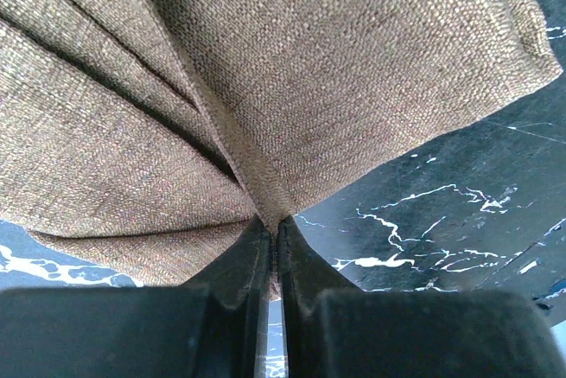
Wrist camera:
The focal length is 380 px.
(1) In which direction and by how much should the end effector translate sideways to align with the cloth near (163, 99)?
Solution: 3.0 cm left
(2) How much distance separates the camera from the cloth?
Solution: 10.4 cm
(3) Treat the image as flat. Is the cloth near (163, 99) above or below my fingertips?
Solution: above
